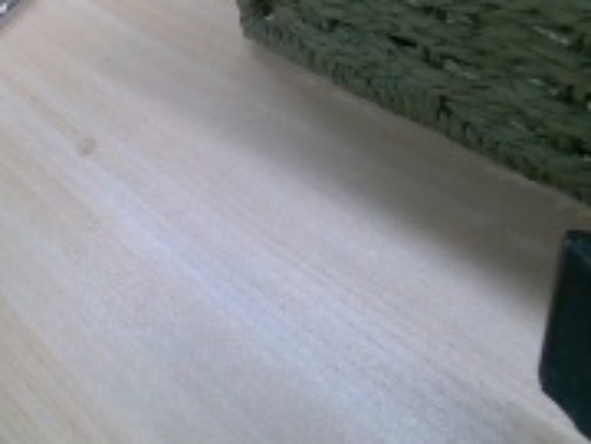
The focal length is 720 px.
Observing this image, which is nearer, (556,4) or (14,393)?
(556,4)

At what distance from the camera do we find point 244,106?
181mm

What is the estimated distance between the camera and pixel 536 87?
5.31 inches

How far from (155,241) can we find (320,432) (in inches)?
2.29

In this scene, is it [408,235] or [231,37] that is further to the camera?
[231,37]

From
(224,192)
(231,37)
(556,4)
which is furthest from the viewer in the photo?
(231,37)

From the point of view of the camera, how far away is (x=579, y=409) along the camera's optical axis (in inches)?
3.76

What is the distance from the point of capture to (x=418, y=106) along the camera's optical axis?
0.16 metres

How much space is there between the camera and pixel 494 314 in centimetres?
14.0

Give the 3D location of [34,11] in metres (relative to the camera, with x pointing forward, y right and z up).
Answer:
(0.223, -0.085, 0.069)

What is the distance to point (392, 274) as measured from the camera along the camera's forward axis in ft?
0.49

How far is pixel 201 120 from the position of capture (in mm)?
181

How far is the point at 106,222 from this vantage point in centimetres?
16.9

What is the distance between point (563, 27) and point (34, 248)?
122 mm

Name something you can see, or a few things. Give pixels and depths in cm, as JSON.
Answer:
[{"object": "woven basket", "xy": [589, 4], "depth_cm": 11.6}]

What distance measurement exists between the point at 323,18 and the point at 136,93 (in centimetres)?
5.8

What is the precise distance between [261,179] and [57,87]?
0.07 metres

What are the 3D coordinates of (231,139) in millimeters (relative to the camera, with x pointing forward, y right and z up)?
(176, -16, 20)
